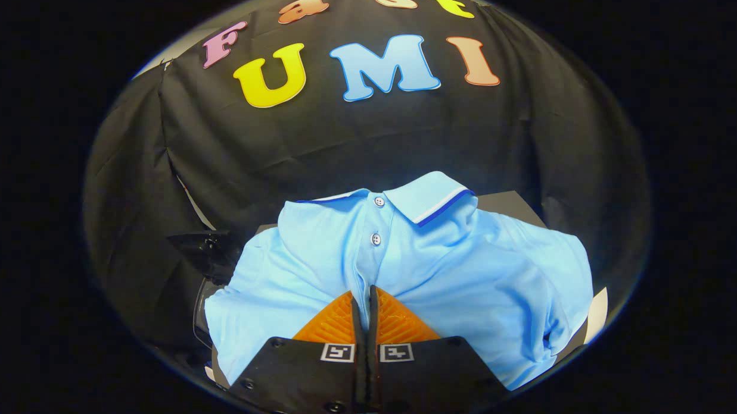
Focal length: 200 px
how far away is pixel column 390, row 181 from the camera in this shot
Looks like 81.2 centimetres.
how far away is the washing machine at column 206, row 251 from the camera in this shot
Looks like 33.2 centimetres.
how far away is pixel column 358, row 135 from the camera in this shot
Looks like 69.8 centimetres.
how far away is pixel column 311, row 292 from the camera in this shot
Looks like 14.5 centimetres.
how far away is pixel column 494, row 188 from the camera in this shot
Looks like 80.1 centimetres.
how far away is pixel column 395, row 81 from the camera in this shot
Looks like 55.3 centimetres.
